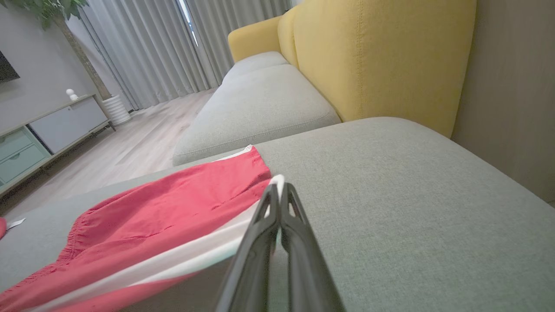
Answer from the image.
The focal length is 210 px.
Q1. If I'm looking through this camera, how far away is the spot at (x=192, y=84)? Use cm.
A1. 345.1cm.

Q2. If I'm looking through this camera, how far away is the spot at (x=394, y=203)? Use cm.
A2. 25.6cm.

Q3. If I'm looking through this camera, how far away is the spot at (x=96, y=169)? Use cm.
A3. 174.0cm.

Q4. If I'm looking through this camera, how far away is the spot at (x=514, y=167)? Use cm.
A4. 47.9cm.

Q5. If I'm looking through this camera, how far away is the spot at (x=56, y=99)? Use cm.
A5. 234.7cm.

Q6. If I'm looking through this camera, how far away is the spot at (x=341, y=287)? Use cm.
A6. 19.5cm.

